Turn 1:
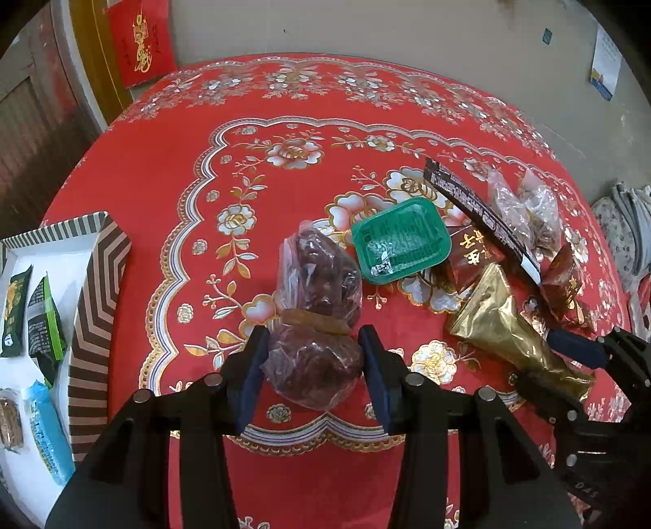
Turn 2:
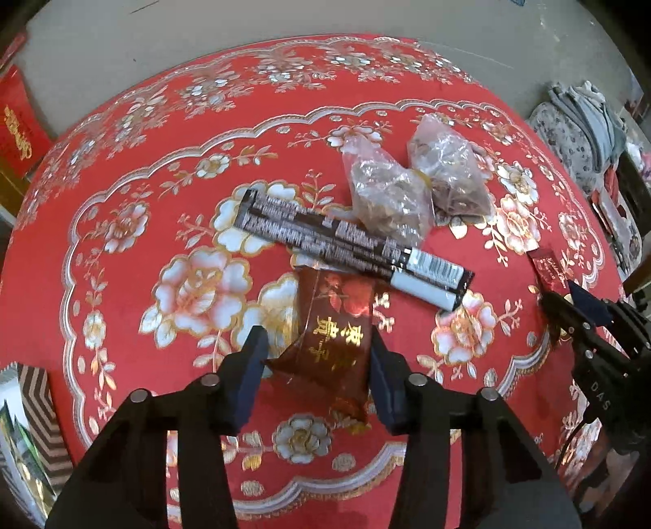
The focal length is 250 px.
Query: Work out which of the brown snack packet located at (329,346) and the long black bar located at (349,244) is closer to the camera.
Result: brown snack packet
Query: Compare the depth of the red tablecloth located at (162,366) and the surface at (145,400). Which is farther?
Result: red tablecloth located at (162,366)
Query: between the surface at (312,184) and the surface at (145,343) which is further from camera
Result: surface at (312,184)
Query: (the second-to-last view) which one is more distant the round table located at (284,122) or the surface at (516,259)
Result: round table located at (284,122)
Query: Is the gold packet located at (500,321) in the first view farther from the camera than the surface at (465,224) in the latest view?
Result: nope
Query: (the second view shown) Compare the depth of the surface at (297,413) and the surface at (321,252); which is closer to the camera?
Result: surface at (297,413)
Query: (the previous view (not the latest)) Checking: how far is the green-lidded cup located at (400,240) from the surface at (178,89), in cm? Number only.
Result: 41.4
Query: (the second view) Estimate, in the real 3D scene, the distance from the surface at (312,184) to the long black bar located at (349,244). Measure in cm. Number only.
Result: 6.2
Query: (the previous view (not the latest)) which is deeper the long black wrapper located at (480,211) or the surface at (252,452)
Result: long black wrapper located at (480,211)
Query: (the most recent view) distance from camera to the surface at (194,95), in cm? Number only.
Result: 23.4
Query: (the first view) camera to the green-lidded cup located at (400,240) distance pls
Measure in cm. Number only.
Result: 13.1
